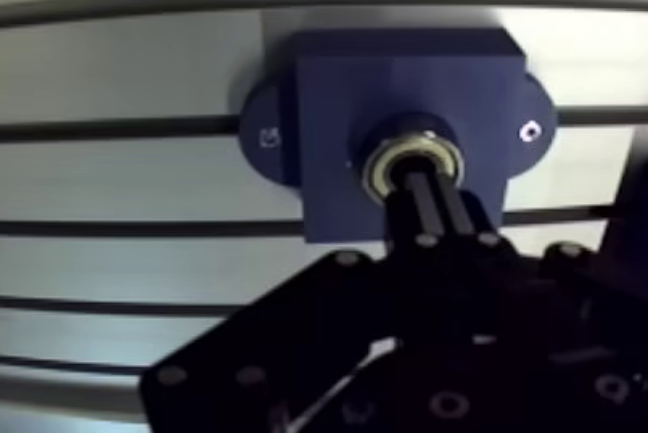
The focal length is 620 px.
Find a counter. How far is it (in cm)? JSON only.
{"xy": [45, 71], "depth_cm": 21.7}
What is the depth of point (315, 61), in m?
0.193
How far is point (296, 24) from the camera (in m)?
0.211
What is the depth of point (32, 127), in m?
0.235
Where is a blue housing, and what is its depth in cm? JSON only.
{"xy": [349, 94], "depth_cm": 19.8}
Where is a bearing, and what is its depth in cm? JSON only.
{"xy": [381, 171], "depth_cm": 20.0}
